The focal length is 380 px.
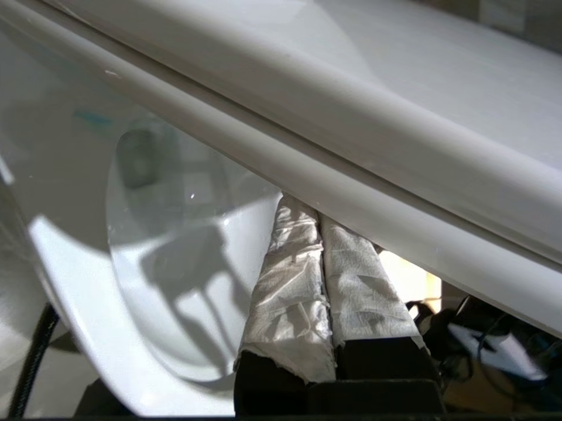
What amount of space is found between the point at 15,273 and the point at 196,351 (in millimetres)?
351

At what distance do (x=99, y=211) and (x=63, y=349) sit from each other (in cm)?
47.6

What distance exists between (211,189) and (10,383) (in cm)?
46.9

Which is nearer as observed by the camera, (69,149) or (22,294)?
(69,149)

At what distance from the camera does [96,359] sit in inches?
11.97

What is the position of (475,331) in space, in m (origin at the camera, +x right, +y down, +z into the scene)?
(0.314, 0.196, 0.610)

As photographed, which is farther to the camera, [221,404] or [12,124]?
[221,404]

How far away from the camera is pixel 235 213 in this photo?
551 millimetres

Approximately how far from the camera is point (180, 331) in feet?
1.590

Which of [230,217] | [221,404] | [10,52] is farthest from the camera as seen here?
[230,217]

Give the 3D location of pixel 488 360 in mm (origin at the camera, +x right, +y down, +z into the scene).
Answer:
(338, 245, 613)

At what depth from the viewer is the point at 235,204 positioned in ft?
1.804

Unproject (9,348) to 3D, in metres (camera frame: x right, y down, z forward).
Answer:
(-0.441, 0.225, 0.607)

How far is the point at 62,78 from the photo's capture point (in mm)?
268

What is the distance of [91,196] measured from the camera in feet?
0.958

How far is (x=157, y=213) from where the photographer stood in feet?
1.705

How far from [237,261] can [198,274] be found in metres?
0.058

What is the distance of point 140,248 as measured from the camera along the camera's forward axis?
484mm

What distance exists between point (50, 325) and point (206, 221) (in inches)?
13.56

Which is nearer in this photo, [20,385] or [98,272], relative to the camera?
[98,272]

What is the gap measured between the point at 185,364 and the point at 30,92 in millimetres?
333

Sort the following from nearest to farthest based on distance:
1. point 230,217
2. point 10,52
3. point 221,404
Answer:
point 10,52 → point 221,404 → point 230,217

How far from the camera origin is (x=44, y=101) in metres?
0.262
